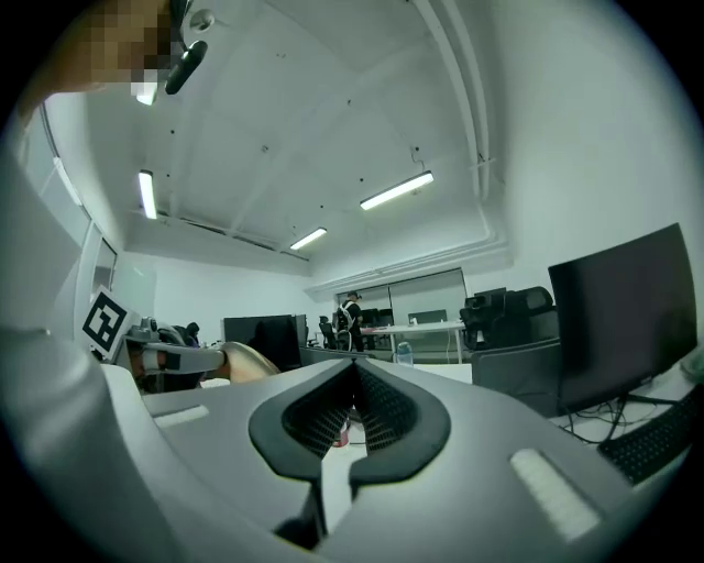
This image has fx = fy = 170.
Prompt: Estimate the camera's range to the surface at <457, 208>. A rough figure will do.
Response: That's 10 feet.

Prompt: Give me the direct distance from the surface at <251, 285> to the surface at <351, 146>. A rough figure will do.
Response: About 13 feet apart.

Prompt: Distance from the surface at <433, 305> to the surface at <457, 208>? A rough figure will do.
Response: I get 7 feet.

Prompt: What is the distance between the camera and the surface at <251, 285>? A rough figure will do.
Response: Roughly 13 feet from the viewpoint.

